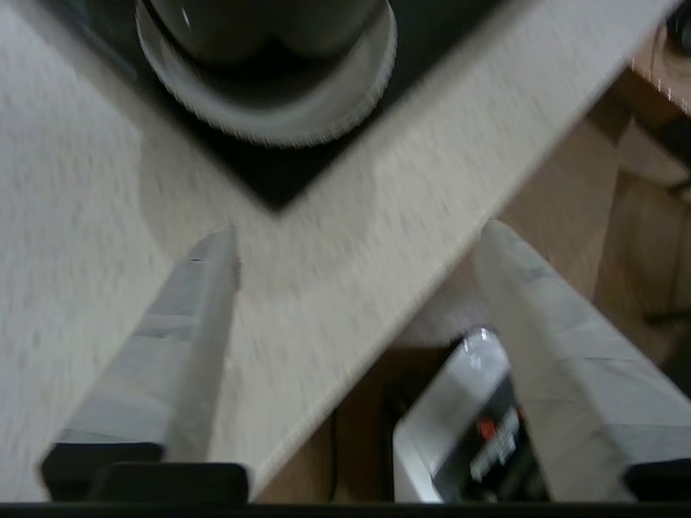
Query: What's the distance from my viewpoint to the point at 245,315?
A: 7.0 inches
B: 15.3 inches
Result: A
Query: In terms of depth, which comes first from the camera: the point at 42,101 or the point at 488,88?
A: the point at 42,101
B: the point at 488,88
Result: A
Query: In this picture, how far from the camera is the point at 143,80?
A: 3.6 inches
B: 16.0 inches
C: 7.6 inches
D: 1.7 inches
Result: C
